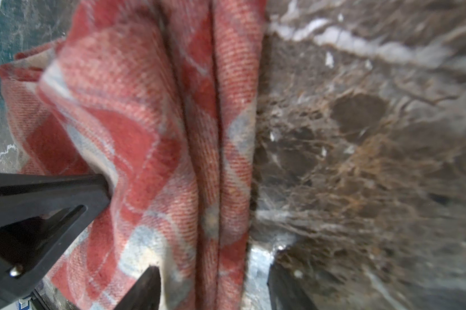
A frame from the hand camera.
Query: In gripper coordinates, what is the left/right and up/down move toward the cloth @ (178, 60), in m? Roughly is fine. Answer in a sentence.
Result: You'd move 0.01 m to the left and 0.09 m up.
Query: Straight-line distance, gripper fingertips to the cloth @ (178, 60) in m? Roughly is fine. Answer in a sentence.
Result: The gap is 0.10 m.
